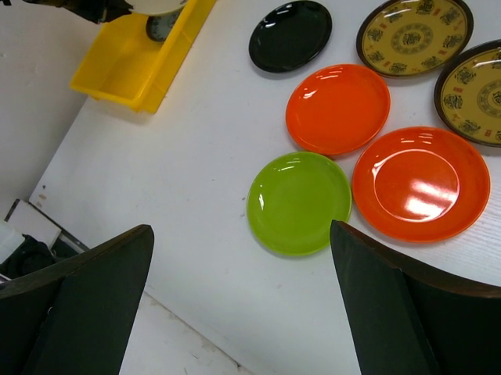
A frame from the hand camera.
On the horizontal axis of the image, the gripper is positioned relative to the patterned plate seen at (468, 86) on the left.
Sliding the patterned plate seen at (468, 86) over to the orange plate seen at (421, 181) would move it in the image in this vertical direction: down.
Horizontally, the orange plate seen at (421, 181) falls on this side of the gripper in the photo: right
